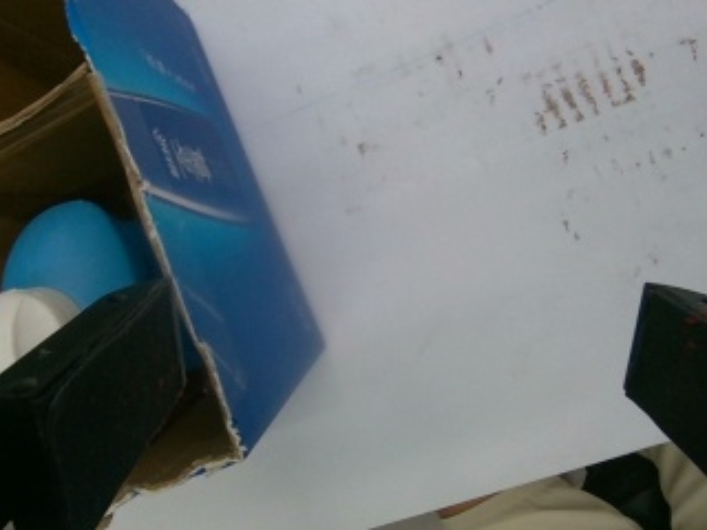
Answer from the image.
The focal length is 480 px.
Estimate the camera's range to the box located at x=217, y=221. In cm, please. Answer: 23 cm.
Camera distance of the surface at x=604, y=23? In cm, please. Answer: 31 cm.
At what distance from the camera does the surface at x=606, y=480 appear? In cm, please. Answer: 55 cm.
I want to know how far the surface at x=197, y=47 is from the box located at x=217, y=221. In cm, please. Answer: 15 cm.
